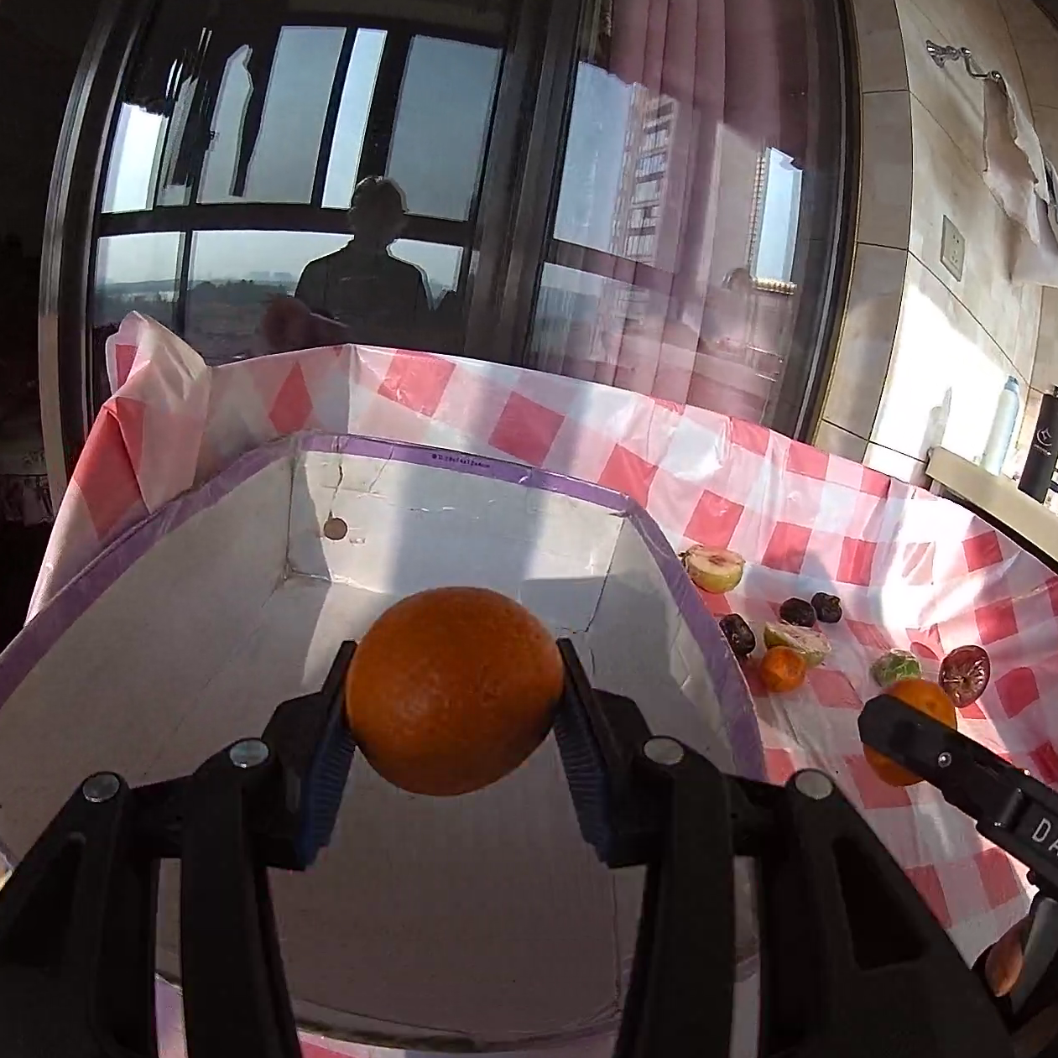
Jaw opening for the orange at (454, 681)? [centimetres] Answer: 4.4 cm.
Out of the orange at (454, 681) and the dark wrinkled fruit at (794, 610), which is closer in? Answer: The orange.
